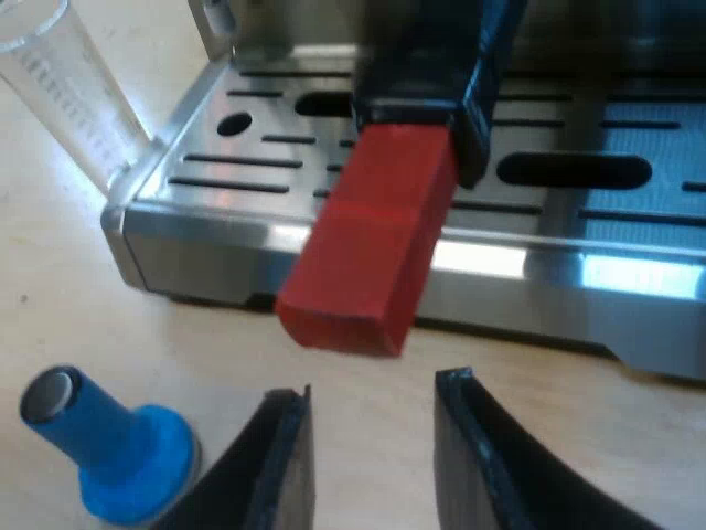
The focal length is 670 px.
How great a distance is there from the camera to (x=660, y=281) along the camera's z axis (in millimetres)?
223

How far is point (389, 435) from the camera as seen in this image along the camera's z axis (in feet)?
0.900

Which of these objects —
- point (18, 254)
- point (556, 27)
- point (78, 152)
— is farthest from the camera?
point (18, 254)

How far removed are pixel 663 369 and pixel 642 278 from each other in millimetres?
38

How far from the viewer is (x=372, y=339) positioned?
118 mm

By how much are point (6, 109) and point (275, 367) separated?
0.371 metres

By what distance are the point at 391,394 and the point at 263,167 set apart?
0.389 feet

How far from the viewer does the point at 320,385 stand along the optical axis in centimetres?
29.8

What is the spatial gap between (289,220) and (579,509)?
22.6cm

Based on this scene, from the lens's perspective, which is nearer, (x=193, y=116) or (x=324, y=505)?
(x=324, y=505)

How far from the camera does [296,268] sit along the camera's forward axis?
124 mm

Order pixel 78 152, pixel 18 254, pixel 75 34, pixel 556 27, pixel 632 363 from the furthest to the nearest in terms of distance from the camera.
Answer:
1. pixel 18 254
2. pixel 78 152
3. pixel 75 34
4. pixel 556 27
5. pixel 632 363

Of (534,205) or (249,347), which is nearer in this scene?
(534,205)

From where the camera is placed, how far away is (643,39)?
288 mm

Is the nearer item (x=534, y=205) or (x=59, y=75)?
(x=534, y=205)

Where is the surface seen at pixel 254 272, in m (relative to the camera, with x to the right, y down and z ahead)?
(-0.048, -0.002, 0.299)

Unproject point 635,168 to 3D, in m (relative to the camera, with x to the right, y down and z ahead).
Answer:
(0.102, -0.041, 0.255)

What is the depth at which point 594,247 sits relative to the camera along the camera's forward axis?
0.234 meters

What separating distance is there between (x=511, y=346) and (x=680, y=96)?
0.119 meters

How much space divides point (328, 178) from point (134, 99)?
10.29 inches

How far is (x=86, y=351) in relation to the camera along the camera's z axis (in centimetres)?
35.0

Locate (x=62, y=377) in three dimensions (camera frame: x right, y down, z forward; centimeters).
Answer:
(-10.9, 3.6, 24.6)

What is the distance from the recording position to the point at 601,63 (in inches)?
11.46
